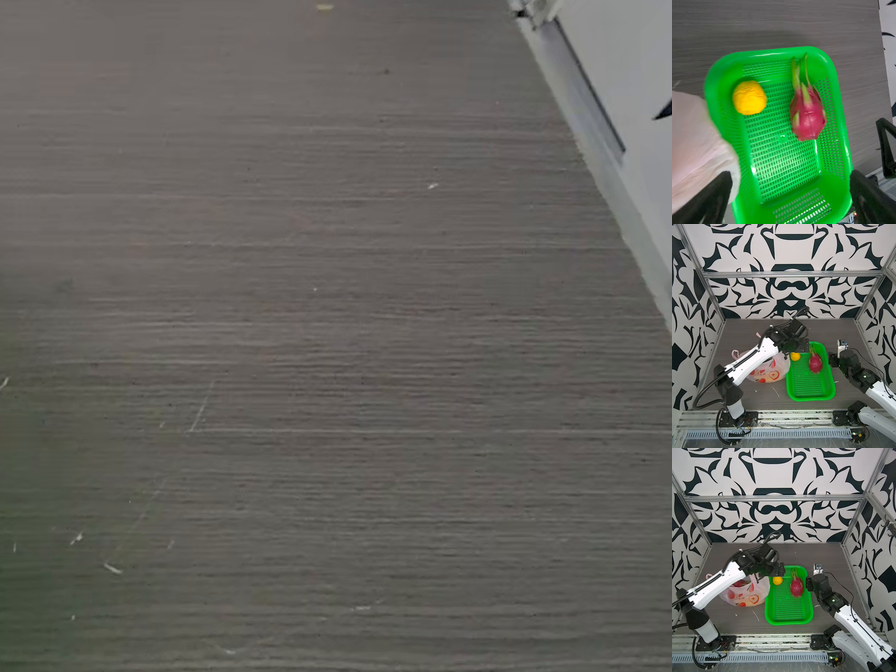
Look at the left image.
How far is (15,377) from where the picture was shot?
31.5 cm

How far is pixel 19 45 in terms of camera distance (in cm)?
41.9

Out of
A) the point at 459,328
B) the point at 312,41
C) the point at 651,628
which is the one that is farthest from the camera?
the point at 312,41

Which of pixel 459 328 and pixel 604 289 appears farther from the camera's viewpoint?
pixel 604 289

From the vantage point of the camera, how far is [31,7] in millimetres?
438

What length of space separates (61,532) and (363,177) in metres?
0.257

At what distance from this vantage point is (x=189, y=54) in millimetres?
460

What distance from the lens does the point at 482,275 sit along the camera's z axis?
443 mm

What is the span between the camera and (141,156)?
40.7 centimetres

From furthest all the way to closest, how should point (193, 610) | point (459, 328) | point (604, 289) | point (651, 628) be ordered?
point (604, 289), point (459, 328), point (651, 628), point (193, 610)

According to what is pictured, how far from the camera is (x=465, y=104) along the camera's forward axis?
20.09 inches

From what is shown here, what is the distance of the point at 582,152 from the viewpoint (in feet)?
1.701

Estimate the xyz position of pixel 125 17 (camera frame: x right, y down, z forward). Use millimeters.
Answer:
(-130, -193, 461)

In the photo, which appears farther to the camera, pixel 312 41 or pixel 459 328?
pixel 312 41

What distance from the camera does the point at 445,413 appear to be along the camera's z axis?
0.391 metres

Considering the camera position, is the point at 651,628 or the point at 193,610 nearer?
the point at 193,610

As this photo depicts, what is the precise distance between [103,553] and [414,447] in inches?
5.88

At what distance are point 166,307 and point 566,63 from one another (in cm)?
39.0

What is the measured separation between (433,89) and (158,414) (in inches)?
10.99

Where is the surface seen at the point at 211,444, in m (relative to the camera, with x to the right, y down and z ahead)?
(-0.055, 0.046, 0.336)

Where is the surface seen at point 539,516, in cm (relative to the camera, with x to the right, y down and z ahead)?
(7.7, 7.2, 38.0)

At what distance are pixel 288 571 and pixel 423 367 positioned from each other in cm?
12.2
